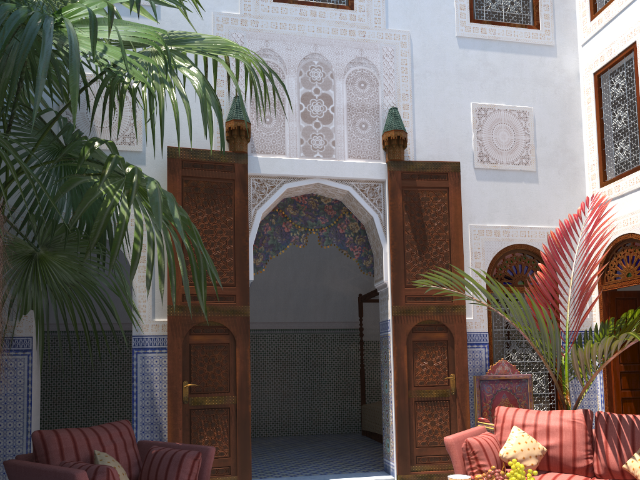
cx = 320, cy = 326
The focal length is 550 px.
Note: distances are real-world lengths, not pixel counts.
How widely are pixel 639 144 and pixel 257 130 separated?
2843 millimetres

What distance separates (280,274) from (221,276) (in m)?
3.00

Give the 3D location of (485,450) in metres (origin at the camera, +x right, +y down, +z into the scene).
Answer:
(0.89, 0.67, 2.95)

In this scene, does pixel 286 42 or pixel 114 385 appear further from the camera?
pixel 114 385

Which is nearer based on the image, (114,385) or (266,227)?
(266,227)

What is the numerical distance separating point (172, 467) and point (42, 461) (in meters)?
0.60

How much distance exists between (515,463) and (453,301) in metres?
1.84

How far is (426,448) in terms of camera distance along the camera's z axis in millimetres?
4121

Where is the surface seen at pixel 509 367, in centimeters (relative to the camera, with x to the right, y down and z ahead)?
(148, 32, 429)

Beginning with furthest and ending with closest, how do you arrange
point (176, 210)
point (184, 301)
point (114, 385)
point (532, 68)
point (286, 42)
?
point (114, 385)
point (532, 68)
point (286, 42)
point (184, 301)
point (176, 210)

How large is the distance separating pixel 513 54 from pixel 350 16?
142 centimetres

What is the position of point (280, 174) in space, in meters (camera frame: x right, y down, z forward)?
(-0.29, -1.15, 4.13)

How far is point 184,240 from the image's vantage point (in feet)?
8.13

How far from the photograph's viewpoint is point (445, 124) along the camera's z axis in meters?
4.44

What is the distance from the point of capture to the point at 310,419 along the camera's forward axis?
684 cm

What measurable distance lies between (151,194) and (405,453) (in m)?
2.65

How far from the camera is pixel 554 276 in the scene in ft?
11.8

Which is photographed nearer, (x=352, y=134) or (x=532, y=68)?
(x=352, y=134)

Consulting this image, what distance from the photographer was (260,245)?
436 centimetres

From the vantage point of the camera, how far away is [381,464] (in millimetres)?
4733

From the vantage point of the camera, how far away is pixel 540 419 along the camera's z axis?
10.4ft

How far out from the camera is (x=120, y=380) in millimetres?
6446

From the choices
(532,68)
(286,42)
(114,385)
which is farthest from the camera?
(114,385)
